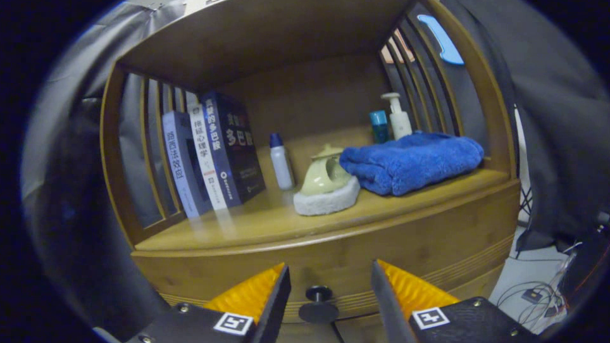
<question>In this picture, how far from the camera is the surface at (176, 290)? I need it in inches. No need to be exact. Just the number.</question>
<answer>8</answer>
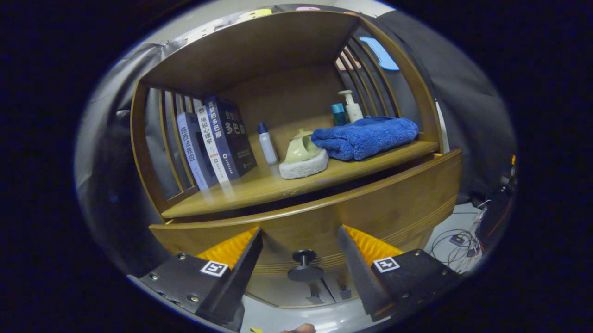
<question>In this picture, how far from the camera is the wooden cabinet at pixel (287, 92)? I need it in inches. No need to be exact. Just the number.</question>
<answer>18</answer>
